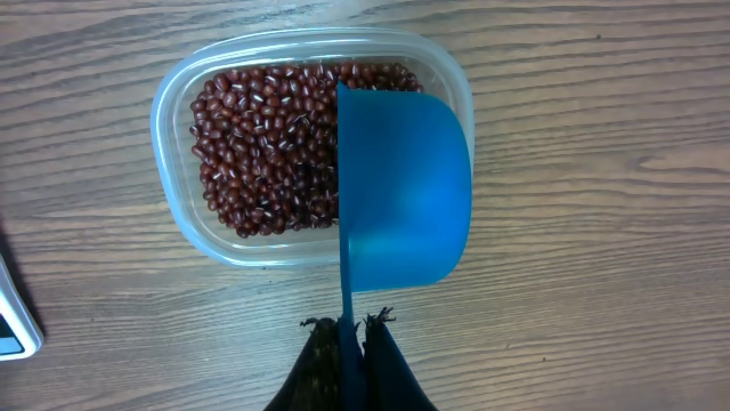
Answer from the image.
<question>From where this photo was taken, how far away is the spot at <29, 288>? Tell me briefly.</question>
<answer>27.1 cm from the camera.</answer>
<question>Tell me the distance from the viewpoint to the spot at <491, 386>. Tell me briefly.</question>
<answer>35.4 cm from the camera.</answer>
<question>From the viewpoint of this shot, is the spot at <638, 249> under 62 cm away?</question>
<answer>yes</answer>
<question>Using depth, how far is the spot at <695, 349> from the spot at <195, 192>? Answer in a sentence.</question>
<answer>They're about 47.8 cm apart.</answer>
<question>How far does the camera sit from the spot at <695, 349>? Tell me briefly.</question>
<answer>Roughly 36.6 cm from the viewpoint.</answer>
